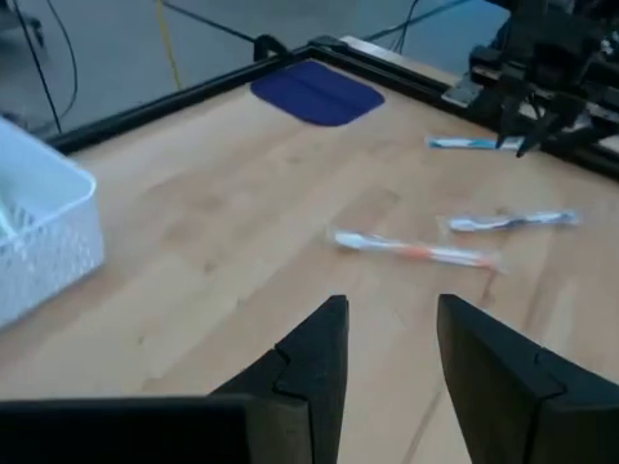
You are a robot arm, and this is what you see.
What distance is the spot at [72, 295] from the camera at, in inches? 15.1 inches
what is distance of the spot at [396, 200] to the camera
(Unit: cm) 52.5 centimetres
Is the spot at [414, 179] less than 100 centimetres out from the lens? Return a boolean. true
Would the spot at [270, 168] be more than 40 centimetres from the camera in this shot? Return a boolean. true
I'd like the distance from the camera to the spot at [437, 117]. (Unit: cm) 70.4 centimetres
